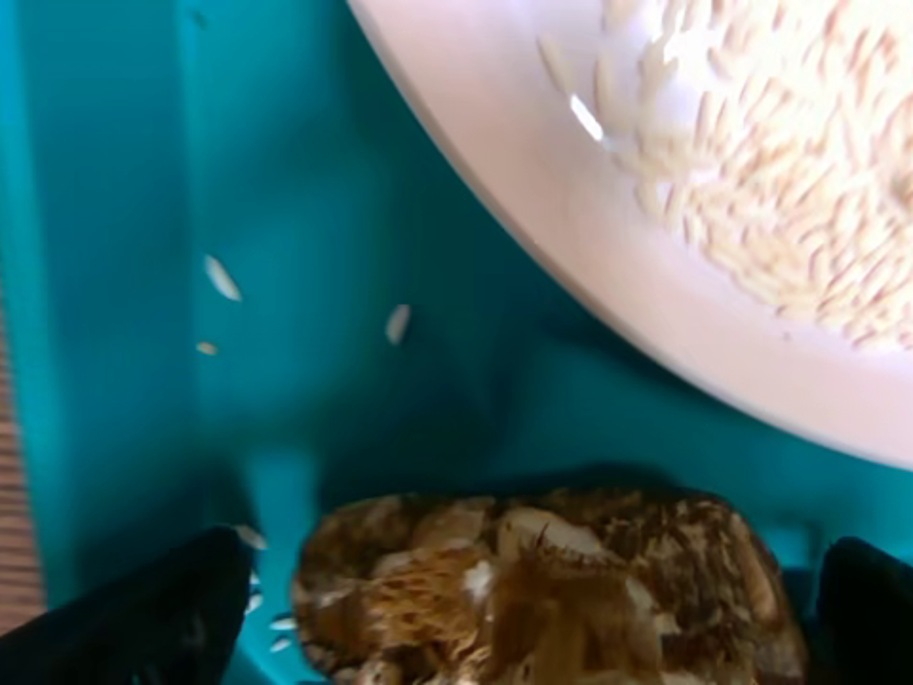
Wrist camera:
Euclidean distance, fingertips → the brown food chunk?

Around 1.4cm, I'd say.

